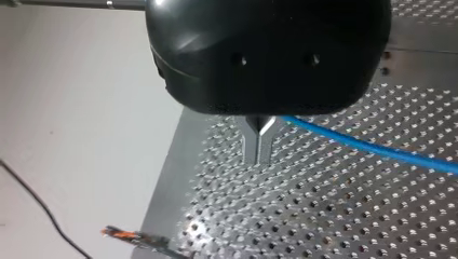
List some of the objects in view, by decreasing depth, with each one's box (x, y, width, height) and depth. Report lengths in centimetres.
thin black cable: [0, 159, 92, 100]; 50.7 cm
orange and black tool: [100, 226, 93, 33]; 41.9 cm

